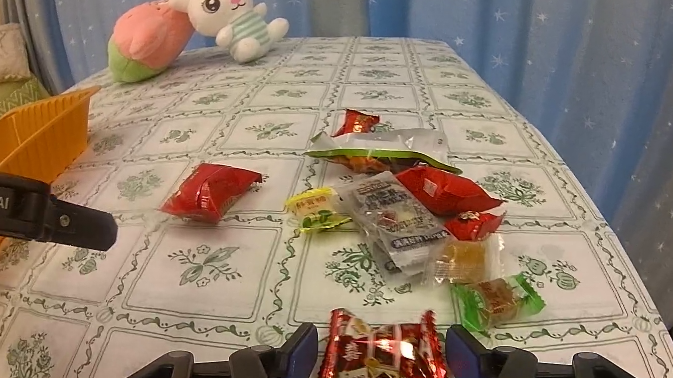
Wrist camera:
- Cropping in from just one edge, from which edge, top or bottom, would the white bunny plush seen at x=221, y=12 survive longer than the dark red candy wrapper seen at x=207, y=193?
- bottom
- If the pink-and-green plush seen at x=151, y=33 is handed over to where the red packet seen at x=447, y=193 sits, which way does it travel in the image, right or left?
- right
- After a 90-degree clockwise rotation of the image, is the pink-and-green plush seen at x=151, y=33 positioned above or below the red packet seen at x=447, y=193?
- above
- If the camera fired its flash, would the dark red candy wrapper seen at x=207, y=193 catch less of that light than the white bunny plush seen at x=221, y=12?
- no
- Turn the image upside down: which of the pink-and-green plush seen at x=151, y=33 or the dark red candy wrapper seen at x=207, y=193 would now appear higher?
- the dark red candy wrapper
